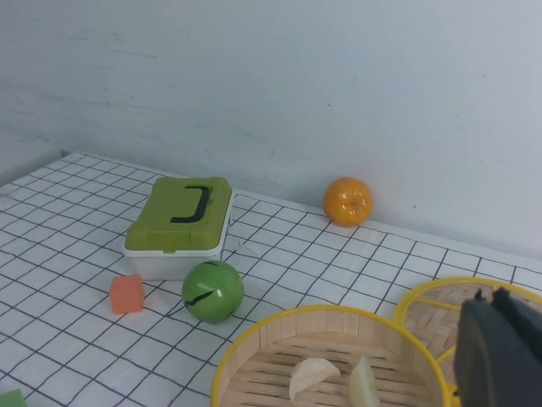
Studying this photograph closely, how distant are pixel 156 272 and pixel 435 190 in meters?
0.420

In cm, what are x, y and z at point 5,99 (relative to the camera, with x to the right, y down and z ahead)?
(-59.9, -23.6, 119.3)

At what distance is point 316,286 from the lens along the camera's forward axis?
2.245 ft

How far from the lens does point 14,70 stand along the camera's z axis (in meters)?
1.132

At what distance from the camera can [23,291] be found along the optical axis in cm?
73.0

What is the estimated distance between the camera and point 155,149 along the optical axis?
1030mm

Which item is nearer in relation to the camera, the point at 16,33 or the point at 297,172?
the point at 297,172

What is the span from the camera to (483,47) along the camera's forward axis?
2.084ft

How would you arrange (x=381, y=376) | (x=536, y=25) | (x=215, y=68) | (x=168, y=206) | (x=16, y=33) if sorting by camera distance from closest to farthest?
(x=381, y=376) → (x=536, y=25) → (x=168, y=206) → (x=215, y=68) → (x=16, y=33)

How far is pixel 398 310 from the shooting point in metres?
0.607

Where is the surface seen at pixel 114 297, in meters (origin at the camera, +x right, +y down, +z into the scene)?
(-0.196, 0.117, 0.650)

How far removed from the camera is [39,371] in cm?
59.3

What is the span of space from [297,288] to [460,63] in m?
0.361

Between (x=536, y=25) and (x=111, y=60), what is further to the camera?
(x=111, y=60)

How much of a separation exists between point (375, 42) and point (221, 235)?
33.8 centimetres

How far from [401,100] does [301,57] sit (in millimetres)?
165

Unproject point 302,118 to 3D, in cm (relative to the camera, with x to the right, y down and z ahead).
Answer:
(5.0, -13.6, 82.2)

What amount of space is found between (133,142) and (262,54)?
37.7 cm

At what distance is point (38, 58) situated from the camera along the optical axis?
107.9 cm

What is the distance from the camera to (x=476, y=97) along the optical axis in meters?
0.667

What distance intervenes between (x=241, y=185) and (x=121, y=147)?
0.293 metres

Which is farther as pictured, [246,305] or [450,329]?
[246,305]

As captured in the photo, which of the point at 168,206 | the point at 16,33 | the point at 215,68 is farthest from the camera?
the point at 16,33
